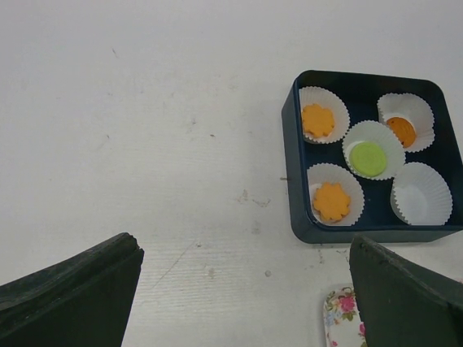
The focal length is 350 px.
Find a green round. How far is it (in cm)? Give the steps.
Pixel: (368, 158)
Opposite edges: (349, 159), (386, 159)
Size in the image = 386 − 349 = 37 px
True size ≈ 4.6 cm
Distance = focal length × true size / size in the image = 350 × 4.6 / 37 = 43.5 cm
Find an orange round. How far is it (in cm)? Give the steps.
Pixel: (400, 131)
Opposite edges: (394, 117), (412, 143)
Size in the image = √((412 − 394)² + (143 − 117)²) = 32 px
True size ≈ 4.0 cm
Distance = focal length × true size / size in the image = 350 × 4.0 / 32 = 43.8 cm
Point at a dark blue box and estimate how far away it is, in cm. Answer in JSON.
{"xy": [290, 162], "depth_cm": 39.1}
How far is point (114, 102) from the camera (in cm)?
40.1
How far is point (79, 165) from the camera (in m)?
0.370
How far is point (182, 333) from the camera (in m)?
0.331
